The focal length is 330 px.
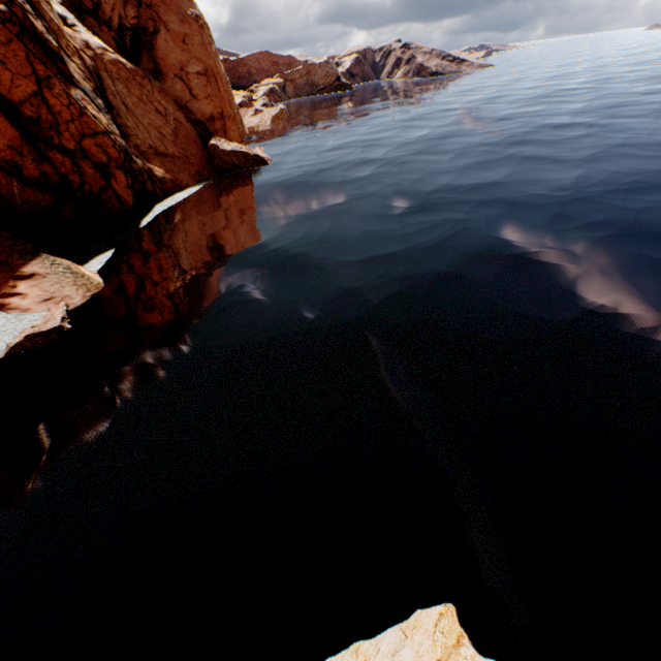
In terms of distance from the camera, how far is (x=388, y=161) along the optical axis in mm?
28359

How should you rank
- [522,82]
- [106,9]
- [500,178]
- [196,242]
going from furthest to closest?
[522,82]
[106,9]
[500,178]
[196,242]

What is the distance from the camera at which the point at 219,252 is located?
17578mm

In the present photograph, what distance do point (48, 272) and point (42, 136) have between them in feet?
31.8

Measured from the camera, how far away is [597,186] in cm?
1902

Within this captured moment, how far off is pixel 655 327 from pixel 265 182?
26257mm

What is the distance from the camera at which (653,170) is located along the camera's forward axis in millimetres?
19984

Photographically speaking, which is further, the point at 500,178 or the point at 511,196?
the point at 500,178

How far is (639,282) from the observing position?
461 inches

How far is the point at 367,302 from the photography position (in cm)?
1255

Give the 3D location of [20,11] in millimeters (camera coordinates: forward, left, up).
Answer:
(18156, 17050, 17504)

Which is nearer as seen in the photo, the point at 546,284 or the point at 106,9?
the point at 546,284

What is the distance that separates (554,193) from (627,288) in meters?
10.0

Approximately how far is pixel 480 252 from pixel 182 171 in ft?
85.1

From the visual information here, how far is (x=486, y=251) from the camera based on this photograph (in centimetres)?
1456

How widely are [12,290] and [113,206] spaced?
10.4 m

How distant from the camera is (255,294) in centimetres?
1389

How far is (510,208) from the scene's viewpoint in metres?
18.0

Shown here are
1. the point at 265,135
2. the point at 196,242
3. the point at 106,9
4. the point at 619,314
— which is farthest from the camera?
the point at 265,135

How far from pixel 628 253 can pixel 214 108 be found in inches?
1591

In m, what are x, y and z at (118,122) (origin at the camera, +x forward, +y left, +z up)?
(24.62, 15.81, 15.51)

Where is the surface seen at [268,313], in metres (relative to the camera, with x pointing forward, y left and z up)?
(12.73, 2.41, 0.66)

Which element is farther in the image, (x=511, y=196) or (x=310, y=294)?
(x=511, y=196)
